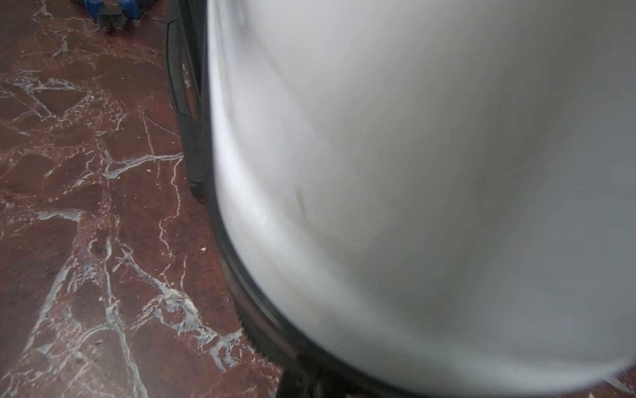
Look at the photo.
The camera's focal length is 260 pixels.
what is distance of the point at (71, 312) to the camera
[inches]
Approximately 6.4 inches.
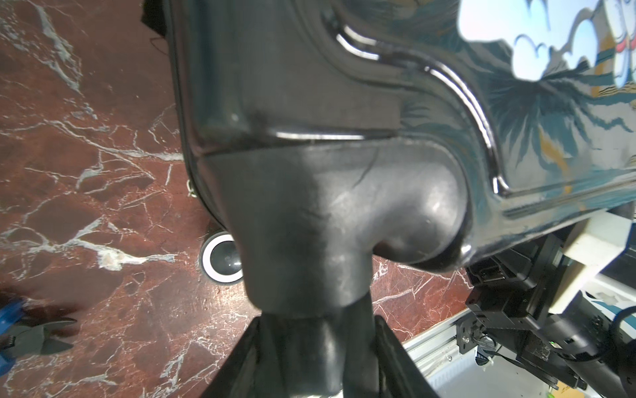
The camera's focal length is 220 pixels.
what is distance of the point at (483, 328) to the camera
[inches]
Approximately 19.2 inches.
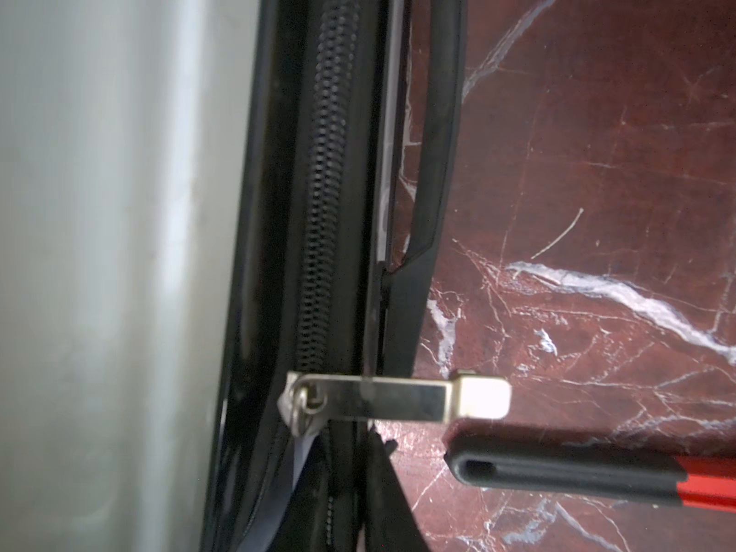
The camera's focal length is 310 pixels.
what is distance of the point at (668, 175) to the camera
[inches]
Approximately 6.6 inches.
